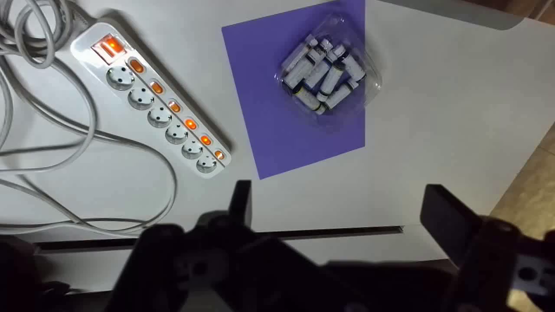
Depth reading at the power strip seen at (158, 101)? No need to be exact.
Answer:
52 cm, roughly.
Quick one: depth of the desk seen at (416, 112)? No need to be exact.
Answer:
Around 75 cm.
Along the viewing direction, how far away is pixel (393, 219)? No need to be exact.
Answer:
Around 95 cm.
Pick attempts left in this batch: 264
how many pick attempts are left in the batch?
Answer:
264 pick attempts
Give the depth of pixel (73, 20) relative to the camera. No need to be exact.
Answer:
45 cm, roughly.
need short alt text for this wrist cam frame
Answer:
Gripper above a white surface with power strip and clear container on purple sheet
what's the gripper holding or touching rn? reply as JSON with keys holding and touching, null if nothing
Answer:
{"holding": null, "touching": null}
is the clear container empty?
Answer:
No, it has small items in it
